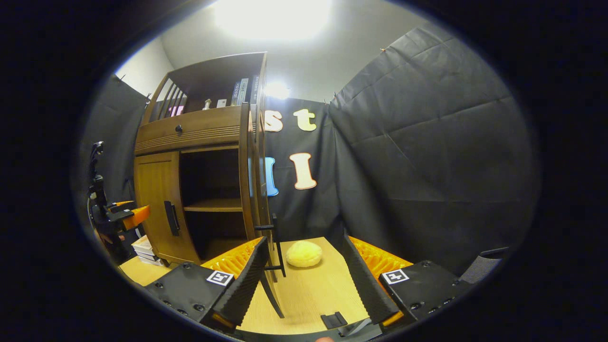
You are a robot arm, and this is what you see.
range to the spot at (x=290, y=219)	113.4 cm
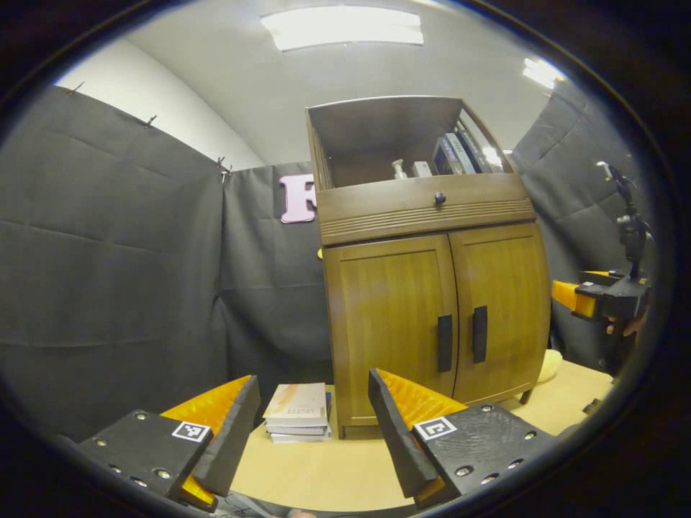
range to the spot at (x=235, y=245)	107.2 cm
